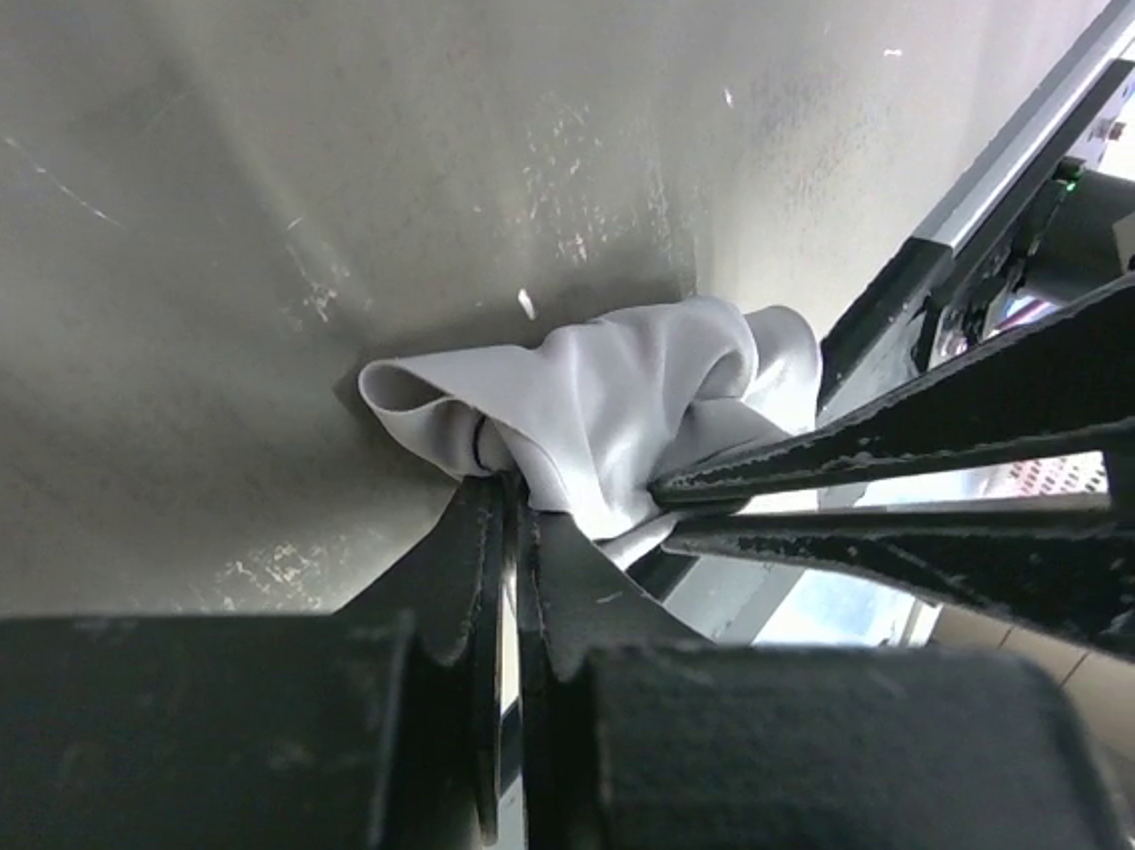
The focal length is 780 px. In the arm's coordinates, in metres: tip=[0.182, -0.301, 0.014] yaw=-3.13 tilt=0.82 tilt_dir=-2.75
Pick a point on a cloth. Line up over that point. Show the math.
Cloth: pixel (629, 397)
Where the gripper would land: (485, 463)
Gap right in the image ≈ 0.015 m
Gap up in the image ≈ 0.018 m
Image right, in the arm's axes = (cos(yaw), sin(yaw)) = (cos(-3.13), sin(-3.13)) = (-1.000, -0.012)
Image up, in the arm's axes = (-sin(yaw), cos(yaw)) = (0.012, -1.000)
Move = gap right · image right + gap up · image up = 0.015 · (-1.000, -0.012) + 0.018 · (0.012, -1.000) = (-0.015, -0.018) m
Target = tip + move = (0.182, -0.301) + (-0.015, -0.018) = (0.167, -0.319) m
Length of the move = √((-0.015)² + (-0.018)²) = 0.023 m
Lined up to begin with (within 0.02 m)? 0.023 ≥ 0.02, so no
